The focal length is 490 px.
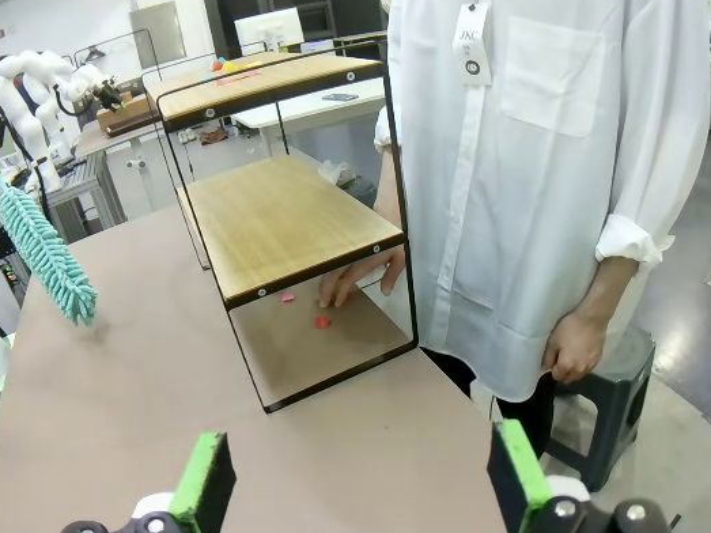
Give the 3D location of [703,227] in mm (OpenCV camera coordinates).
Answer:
(1839, -233, 2130)

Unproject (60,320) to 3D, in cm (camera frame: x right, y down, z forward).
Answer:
(-54.4, 9.2, 78.7)

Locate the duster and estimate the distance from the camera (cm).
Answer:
(46, 252), 67.9 cm

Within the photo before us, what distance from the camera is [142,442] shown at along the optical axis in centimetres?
51.9

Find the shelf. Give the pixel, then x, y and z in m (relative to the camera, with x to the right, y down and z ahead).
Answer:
(287, 211), at (-0.086, -0.071, 0.618)

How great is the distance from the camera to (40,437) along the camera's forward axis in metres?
0.538

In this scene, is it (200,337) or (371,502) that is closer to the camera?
(371,502)

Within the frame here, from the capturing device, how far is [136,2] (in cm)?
523.0

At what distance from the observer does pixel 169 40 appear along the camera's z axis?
18.771 feet

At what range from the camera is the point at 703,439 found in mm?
1150

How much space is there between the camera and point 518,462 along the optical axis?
0.111m

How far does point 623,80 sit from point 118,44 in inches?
256.31

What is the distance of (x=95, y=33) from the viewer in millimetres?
5093

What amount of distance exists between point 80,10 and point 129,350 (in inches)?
243.46

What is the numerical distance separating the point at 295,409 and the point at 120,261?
61.9 centimetres

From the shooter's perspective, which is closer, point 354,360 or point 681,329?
point 354,360

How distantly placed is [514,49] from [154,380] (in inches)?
23.76

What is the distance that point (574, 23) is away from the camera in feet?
1.353

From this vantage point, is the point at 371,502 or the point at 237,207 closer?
the point at 371,502
